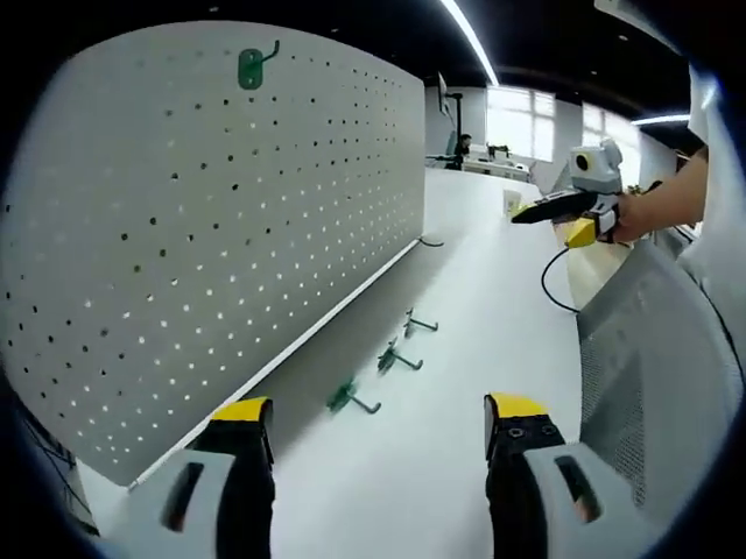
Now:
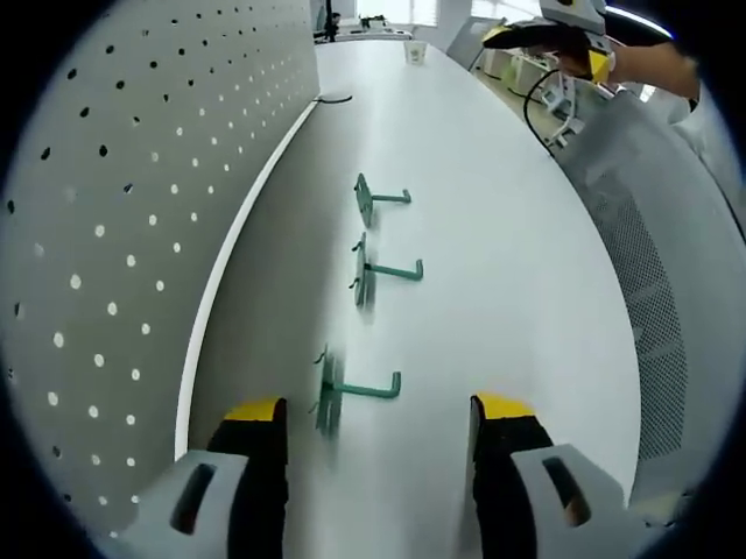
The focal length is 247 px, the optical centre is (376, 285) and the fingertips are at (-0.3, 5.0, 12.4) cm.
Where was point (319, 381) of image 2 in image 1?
[340, 387]
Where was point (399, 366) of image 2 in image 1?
[382, 402]
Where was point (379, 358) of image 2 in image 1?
[376, 394]
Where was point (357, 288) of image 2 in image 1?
[381, 359]
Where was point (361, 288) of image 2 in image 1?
[383, 360]
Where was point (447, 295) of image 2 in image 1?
[428, 383]
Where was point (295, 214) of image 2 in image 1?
[368, 316]
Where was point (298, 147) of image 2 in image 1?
[384, 282]
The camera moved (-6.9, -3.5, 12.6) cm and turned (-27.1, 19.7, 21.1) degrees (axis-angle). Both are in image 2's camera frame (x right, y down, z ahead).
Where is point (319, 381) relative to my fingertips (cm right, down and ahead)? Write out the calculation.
Same point in image 1: (340, 387)
Lens distortion: too large to triangulate
Estimated depth ≈ 12.6 cm
Right of the camera ≈ -3.2 cm
Down from the camera ≈ 5.3 cm
Offset = (right, down, depth) - fingertips = (-3.2, 5.3, 12.6) - (-0.3, 5.0, 12.4) = (-2.9, 0.3, 0.2) cm
Between the fingers? maybe
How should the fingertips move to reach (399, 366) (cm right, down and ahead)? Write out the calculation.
Same point in image 1: (382, 402)
Lens distortion: too large to triangulate
Estimated depth ≈ 13.1 cm
Right of the camera ≈ 1.2 cm
Down from the camera ≈ 4.5 cm
Offset = (right, down, depth) - fingertips = (1.2, 4.5, 13.1) - (-0.3, 5.0, 12.4) = (1.5, -0.5, 0.7) cm
Between the fingers? maybe
